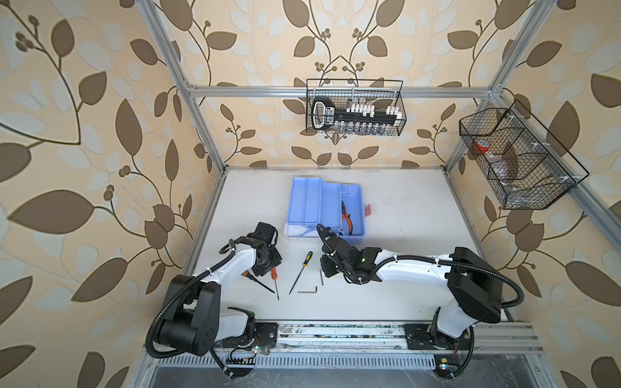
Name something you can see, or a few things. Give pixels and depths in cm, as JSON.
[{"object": "orange handled pliers", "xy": [344, 215], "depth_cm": 103.2}, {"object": "flat lying hex key", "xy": [315, 292], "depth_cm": 84.2}]
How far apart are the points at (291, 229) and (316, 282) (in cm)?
24.5
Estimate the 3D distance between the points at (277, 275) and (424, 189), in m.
0.79
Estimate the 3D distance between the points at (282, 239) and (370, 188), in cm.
48.2
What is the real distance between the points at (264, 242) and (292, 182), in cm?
38.6
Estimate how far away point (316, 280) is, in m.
0.87
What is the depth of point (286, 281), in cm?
87.3
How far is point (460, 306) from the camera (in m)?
0.47
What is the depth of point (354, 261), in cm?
65.3
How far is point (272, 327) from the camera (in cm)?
76.8
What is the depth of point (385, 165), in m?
1.26
